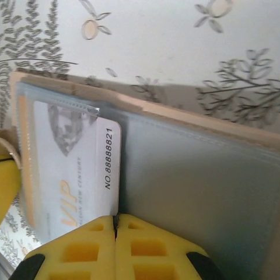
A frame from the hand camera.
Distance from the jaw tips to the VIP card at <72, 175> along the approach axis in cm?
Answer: 1.6
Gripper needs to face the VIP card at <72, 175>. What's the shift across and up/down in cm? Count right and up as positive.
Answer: [-1.9, +1.4]
